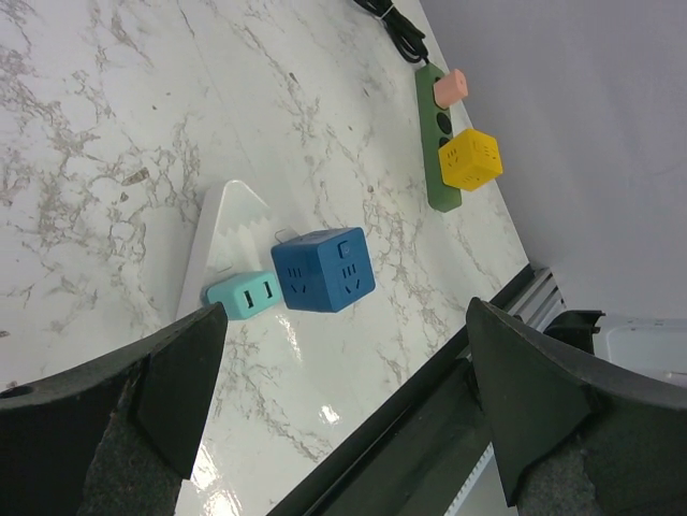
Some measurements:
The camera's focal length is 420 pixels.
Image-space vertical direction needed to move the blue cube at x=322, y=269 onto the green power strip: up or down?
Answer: up
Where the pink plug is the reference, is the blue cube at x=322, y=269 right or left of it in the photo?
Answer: left
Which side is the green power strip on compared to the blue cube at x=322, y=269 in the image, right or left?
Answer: right
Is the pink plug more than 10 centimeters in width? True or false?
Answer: false
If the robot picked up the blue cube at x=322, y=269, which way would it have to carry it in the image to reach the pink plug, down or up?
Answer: up
